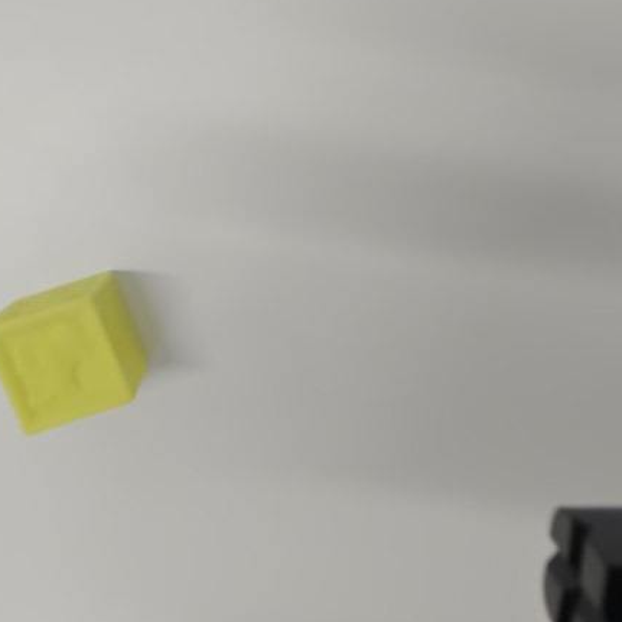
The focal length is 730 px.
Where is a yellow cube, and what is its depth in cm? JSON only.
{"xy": [65, 351], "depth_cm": 33.1}
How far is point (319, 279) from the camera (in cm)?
37.5
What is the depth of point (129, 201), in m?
0.363
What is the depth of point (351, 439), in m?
0.399
